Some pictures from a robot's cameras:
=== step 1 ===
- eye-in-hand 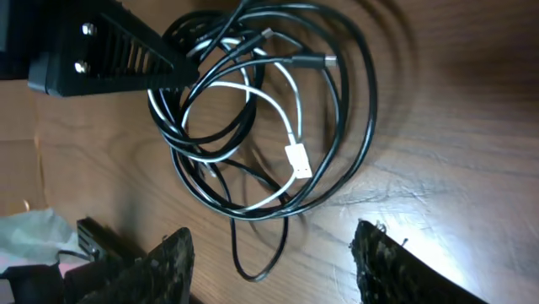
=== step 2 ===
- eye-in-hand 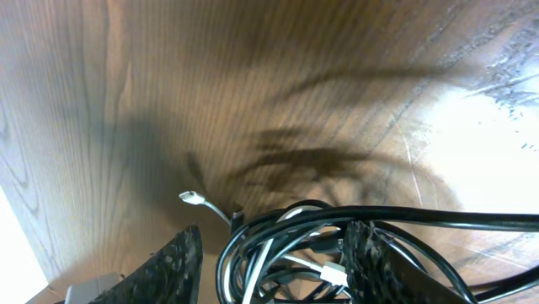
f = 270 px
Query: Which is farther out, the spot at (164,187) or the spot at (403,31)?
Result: The spot at (164,187)
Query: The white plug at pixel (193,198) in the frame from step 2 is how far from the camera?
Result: 229 millimeters
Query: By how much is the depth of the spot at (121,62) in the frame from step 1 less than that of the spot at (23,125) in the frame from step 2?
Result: 175 millimeters
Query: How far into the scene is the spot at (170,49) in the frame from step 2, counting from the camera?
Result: 169 millimeters
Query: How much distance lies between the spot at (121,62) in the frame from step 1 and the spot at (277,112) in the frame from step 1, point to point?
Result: 120 millimeters
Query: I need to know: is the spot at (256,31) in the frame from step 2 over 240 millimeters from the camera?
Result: No
